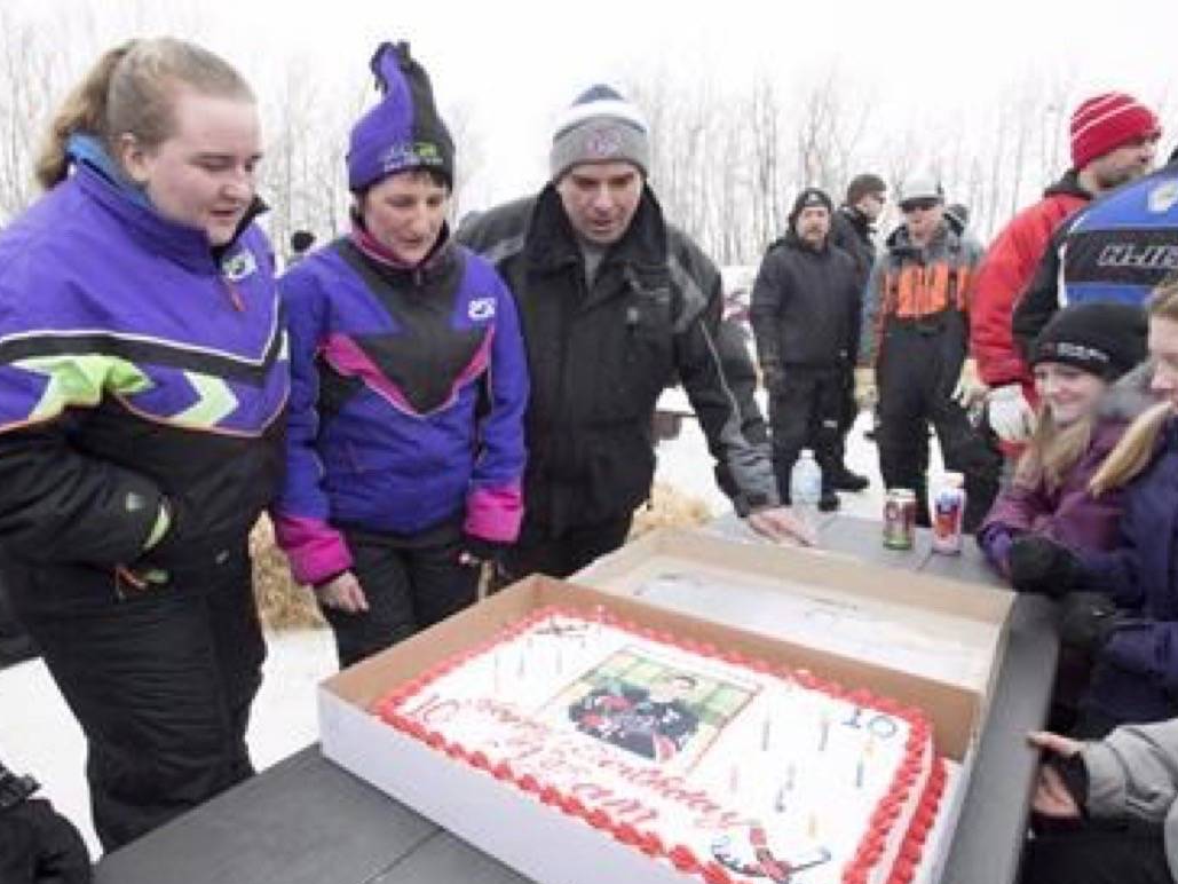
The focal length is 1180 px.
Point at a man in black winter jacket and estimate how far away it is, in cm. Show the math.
Location: (616, 342)
Opposite edges: (583, 95), (619, 544)
Span in the image = √((619 - 583)² + (544 - 95)²) = 450 px
True span ≈ 100.6 cm
Distance from the camera = focal length × true span / span in the image = 1180 × 100.6 / 450 = 263.8 cm
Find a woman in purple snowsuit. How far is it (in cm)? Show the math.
Location: (121, 424)
Opposite edges: (116, 49), (126, 841)
Span in the image = √((126 - 116)² + (841 - 49)²) = 792 px
True span ≈ 124.3 cm
Distance from the camera = focal length × true span / span in the image = 1180 × 124.3 / 792 = 185.2 cm
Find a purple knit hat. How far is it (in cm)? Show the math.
Location: (398, 124)
Opposite edges: (394, 173), (404, 41)
Span in the image = √((404 - 394)² + (173 - 41)²) = 132 px
True span ≈ 25.2 cm
Distance from the camera = focal length × true span / span in the image = 1180 × 25.2 / 132 = 225.3 cm
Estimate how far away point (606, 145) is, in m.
2.444
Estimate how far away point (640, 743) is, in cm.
156.2
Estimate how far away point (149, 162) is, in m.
1.836
